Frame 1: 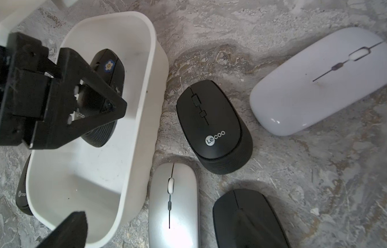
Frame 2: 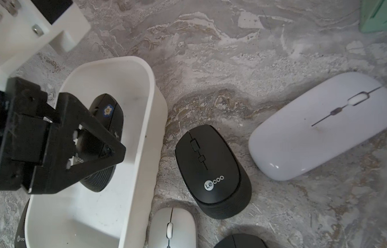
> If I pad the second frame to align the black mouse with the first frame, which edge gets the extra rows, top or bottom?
bottom
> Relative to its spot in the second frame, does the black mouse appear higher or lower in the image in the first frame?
higher
